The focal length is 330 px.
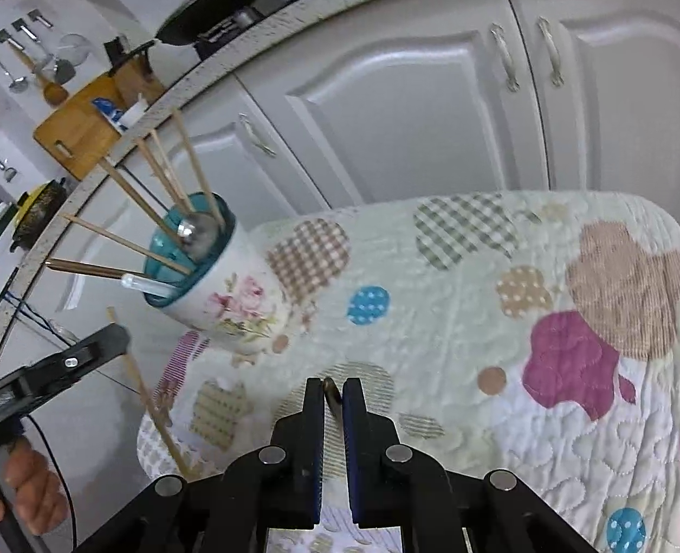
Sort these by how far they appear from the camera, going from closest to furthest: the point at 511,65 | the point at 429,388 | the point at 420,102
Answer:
the point at 429,388, the point at 511,65, the point at 420,102

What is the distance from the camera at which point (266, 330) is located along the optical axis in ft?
1.056

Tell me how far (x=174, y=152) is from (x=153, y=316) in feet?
1.360

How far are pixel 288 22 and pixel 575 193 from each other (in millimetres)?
413

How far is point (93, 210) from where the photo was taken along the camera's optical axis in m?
0.629

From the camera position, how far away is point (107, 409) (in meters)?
0.607

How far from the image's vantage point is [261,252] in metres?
0.445

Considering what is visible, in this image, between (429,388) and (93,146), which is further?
(93,146)

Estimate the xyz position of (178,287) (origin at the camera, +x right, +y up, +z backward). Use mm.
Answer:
(-158, -9, -302)

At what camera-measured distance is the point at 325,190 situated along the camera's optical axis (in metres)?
0.659

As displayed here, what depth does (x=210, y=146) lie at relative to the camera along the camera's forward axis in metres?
0.615

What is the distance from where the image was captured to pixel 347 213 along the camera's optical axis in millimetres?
404

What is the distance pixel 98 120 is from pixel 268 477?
1.250 metres

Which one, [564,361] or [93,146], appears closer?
[564,361]

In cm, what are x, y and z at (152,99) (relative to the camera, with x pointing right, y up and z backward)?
(-60.0, 59.7, -86.0)

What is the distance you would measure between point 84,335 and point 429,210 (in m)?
0.742

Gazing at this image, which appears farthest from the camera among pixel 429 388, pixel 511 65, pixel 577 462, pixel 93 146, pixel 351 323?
pixel 93 146

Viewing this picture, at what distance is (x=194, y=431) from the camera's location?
0.303 m

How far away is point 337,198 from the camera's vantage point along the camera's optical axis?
0.673 m

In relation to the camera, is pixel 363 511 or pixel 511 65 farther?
pixel 511 65

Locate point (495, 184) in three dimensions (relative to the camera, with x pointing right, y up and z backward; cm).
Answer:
(27.7, 16.9, -53.7)

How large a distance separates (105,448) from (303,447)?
0.823 m

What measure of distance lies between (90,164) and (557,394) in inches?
48.32
